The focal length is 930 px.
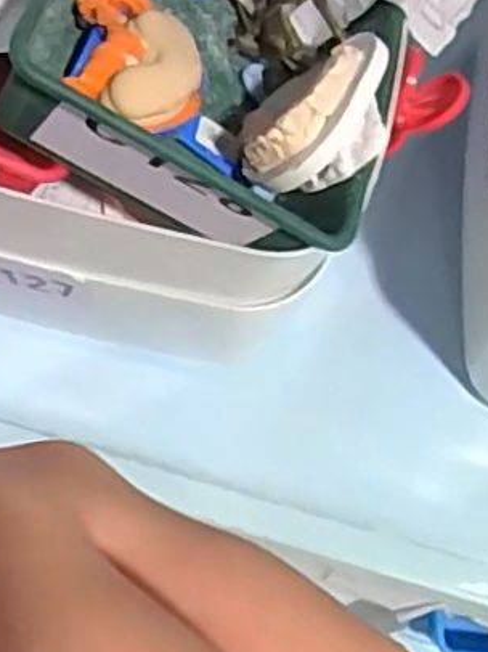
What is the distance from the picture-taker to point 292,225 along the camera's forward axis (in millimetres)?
362

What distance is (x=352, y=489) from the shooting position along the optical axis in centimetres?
51.7

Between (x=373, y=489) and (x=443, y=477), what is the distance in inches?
1.51

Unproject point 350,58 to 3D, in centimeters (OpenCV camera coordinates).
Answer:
(4.5, -11.1, 38.1)

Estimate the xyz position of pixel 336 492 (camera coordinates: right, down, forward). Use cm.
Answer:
(4.7, 8.5, 51.5)

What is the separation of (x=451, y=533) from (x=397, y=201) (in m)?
0.204

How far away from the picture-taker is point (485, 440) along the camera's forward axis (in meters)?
0.533

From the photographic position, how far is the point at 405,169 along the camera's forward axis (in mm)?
613

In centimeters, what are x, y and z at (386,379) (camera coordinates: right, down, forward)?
(7.8, 2.8, 54.0)

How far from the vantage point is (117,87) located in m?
0.372

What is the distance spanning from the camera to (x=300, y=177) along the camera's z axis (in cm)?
38.0

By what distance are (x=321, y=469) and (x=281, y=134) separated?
8.32 inches

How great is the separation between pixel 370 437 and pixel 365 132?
8.08 inches

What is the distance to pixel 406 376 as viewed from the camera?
0.542m

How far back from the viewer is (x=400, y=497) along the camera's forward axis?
0.518 meters

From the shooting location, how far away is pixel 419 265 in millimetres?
616
